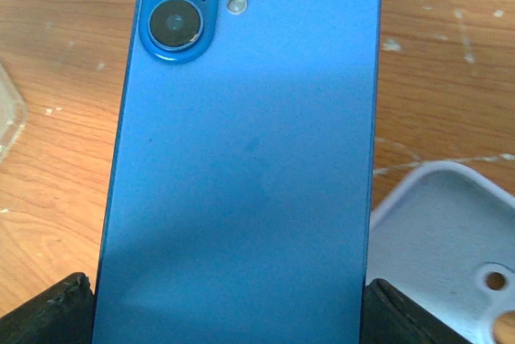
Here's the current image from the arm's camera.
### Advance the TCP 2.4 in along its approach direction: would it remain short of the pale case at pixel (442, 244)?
No.

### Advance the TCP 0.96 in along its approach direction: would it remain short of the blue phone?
No.

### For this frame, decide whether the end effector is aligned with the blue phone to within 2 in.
Yes.

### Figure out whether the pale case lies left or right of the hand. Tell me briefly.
Hmm, right.

